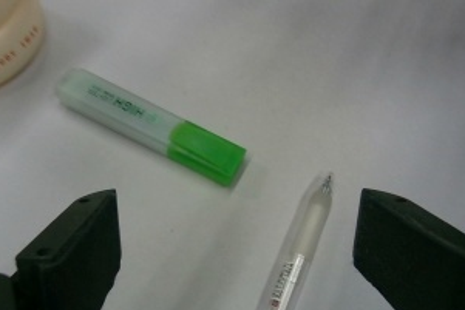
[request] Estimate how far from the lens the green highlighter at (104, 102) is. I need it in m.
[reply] 0.195
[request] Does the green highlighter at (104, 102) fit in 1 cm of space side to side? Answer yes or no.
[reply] no
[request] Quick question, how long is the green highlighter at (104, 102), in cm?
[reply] 11.9
